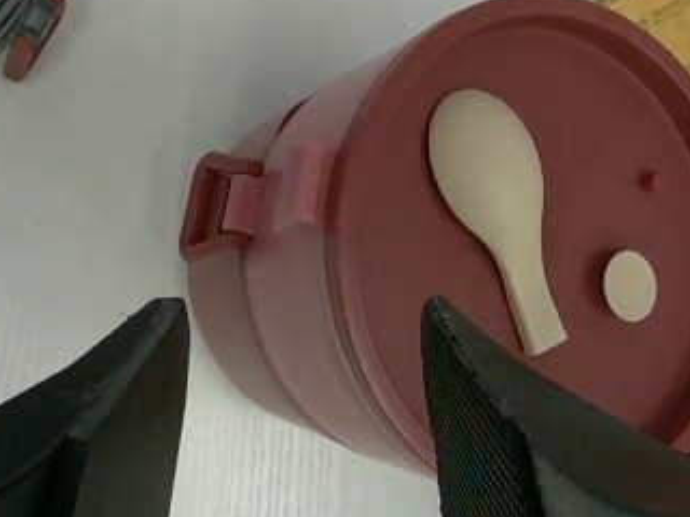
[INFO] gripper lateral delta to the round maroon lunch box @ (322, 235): 0.6cm right
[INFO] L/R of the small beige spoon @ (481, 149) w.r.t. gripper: right
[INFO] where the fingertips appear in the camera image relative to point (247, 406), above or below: above
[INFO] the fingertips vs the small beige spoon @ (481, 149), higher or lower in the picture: lower
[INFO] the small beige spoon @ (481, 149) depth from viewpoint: 22.7cm
